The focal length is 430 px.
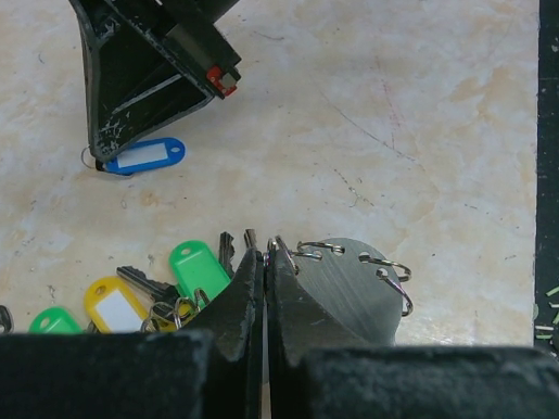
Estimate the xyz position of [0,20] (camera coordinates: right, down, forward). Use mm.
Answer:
(-249, -169, 365)

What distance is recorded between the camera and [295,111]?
278 millimetres

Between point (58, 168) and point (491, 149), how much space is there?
0.266 meters

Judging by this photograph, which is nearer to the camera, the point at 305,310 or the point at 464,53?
the point at 305,310

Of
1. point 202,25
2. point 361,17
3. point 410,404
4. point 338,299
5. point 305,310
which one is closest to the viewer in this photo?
point 410,404

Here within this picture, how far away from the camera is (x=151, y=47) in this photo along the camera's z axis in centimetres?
20.4

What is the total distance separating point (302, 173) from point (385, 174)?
4.8 centimetres

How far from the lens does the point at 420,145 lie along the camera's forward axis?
25.6cm

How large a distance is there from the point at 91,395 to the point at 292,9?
1.175 feet

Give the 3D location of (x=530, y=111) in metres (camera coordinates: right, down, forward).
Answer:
(0.155, -0.061, 0.265)

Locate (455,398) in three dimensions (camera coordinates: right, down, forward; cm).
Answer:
(1.3, 1.4, 3.2)

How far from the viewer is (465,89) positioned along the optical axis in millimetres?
279

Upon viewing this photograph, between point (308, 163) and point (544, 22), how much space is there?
240mm

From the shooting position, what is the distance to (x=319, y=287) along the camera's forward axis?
0.500 ft

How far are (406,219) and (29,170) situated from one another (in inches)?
9.16

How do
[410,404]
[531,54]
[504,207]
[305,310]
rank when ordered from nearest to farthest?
1. [410,404]
2. [305,310]
3. [504,207]
4. [531,54]

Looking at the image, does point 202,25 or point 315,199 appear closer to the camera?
point 202,25

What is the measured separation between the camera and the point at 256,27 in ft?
1.087

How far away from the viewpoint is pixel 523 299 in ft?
0.661

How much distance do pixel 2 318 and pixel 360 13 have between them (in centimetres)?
31.7

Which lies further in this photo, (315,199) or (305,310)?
(315,199)

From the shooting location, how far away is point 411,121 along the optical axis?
0.875ft

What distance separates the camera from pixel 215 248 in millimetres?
226
